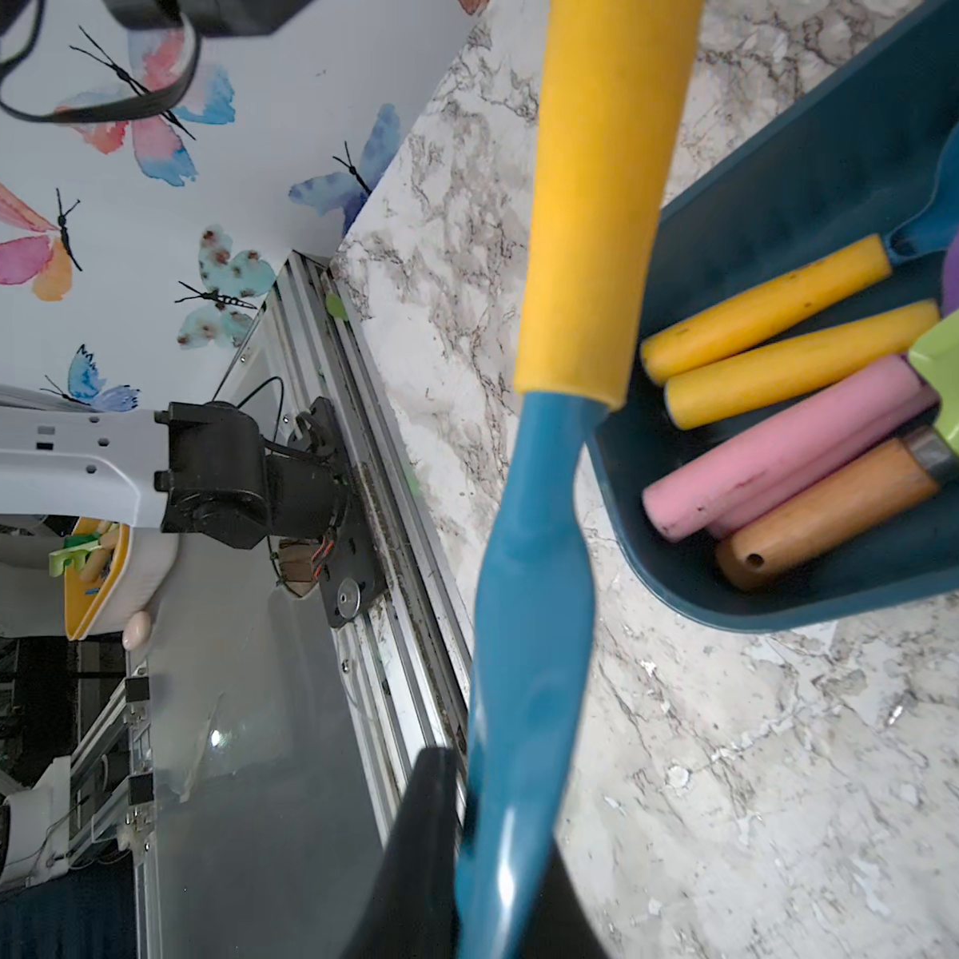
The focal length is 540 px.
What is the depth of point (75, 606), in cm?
77.3
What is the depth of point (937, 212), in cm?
19.9
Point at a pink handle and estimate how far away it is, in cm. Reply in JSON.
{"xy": [777, 457], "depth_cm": 20.6}
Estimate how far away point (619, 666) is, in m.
0.285
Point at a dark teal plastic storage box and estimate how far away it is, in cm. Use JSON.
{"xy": [830, 177], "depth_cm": 22.2}
